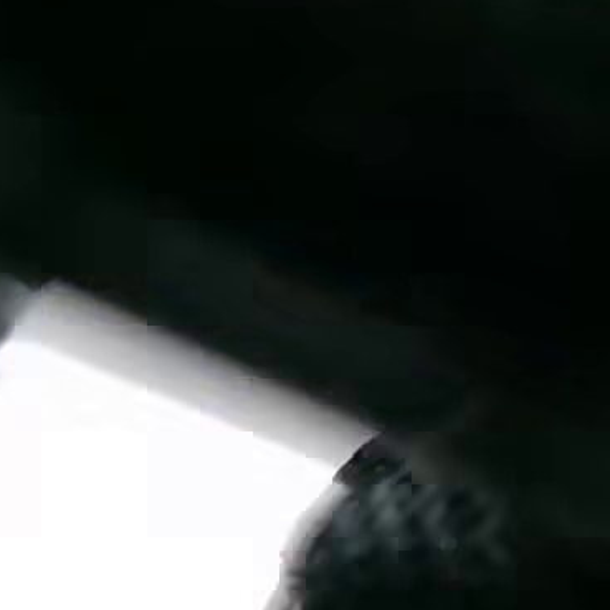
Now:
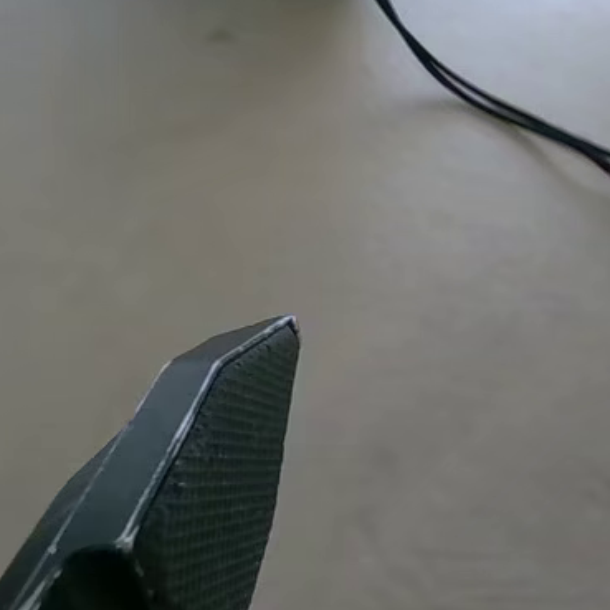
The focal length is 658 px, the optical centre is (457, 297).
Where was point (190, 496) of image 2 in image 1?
on the gripper
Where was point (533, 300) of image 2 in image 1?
out of view
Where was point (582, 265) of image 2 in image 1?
out of view
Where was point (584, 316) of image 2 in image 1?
out of view
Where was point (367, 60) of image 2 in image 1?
out of view
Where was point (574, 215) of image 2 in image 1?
out of view
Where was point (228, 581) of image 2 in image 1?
on the gripper
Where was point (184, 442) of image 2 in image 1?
on the gripper
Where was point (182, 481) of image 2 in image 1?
on the gripper
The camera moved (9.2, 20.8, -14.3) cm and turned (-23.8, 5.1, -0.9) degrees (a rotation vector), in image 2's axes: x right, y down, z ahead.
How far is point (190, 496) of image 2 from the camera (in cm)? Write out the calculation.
Same point in image 1: it moves with the camera, so can't triangulate
Depth ≈ 6.3 cm
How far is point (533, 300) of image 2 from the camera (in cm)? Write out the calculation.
Same point in image 1: out of view, so can't triangulate
Depth ≈ 16.3 cm
